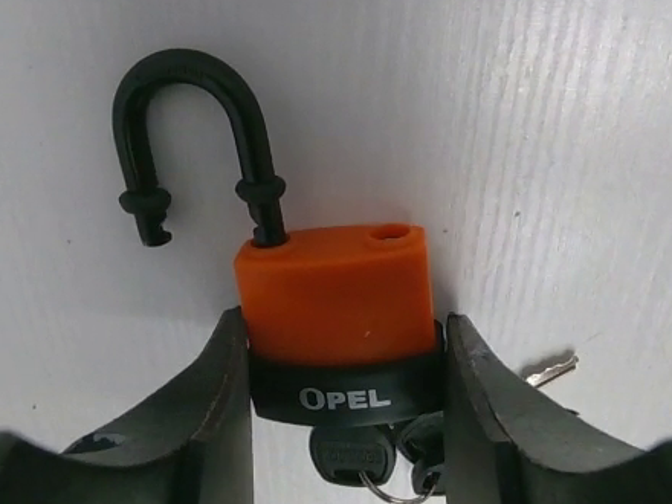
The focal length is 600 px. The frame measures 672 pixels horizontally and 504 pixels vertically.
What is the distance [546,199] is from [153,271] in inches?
3.68

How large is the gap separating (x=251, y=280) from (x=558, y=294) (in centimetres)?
7.6

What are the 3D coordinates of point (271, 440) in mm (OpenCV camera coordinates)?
(-10, 30, 94)

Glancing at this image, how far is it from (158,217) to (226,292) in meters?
0.026

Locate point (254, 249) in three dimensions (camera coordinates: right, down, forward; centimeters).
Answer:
(-1.7, 0.0, 13.0)

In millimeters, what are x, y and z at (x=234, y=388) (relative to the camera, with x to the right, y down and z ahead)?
(-16, 22, 96)

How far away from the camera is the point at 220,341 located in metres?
0.118

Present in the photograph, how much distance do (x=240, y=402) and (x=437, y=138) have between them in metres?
0.070

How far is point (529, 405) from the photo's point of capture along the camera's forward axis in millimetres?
87

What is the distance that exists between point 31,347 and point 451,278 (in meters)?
0.109

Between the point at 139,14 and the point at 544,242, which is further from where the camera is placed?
the point at 544,242

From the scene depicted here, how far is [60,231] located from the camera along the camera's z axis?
5.55 inches

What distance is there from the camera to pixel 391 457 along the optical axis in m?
0.137

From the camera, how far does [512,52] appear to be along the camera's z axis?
119 mm

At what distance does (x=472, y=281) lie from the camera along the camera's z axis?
0.145 m

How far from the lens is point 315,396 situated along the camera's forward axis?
0.405 feet

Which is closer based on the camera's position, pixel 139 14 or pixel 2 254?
pixel 139 14

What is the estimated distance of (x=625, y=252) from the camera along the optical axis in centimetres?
14.0

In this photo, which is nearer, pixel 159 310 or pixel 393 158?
pixel 393 158

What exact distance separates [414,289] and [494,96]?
43mm

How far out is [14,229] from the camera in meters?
0.141
